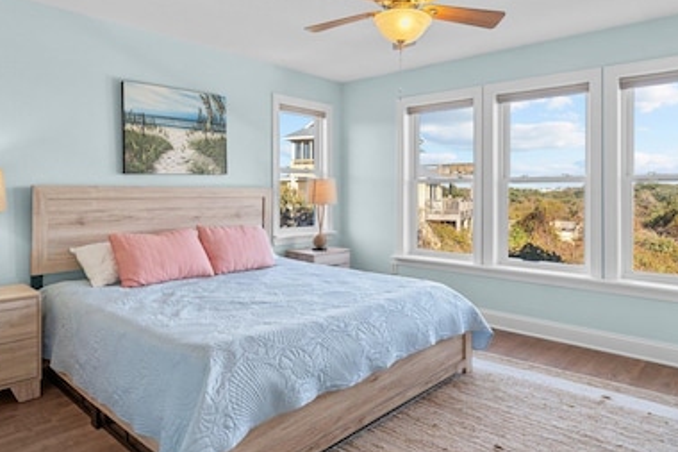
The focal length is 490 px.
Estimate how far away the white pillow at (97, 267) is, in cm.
321.5
